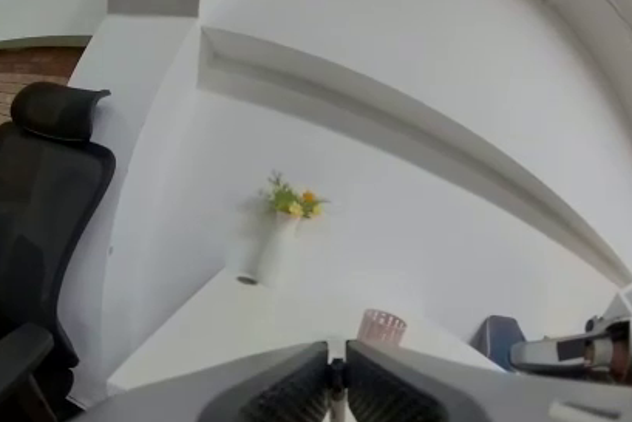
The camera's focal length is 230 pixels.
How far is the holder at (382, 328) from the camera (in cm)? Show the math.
Physical span ≈ 7.9 cm
Edges: (360, 322), (404, 333)
Apparent span = √((404 − 360)² + (333 − 322)²) = 45 px
Distance = focal length × physical span ÷ apparent span = 230 × 7.9 ÷ 45 = 40.4 cm
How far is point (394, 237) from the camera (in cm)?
85.9
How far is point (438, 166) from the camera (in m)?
0.874
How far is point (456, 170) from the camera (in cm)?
89.2
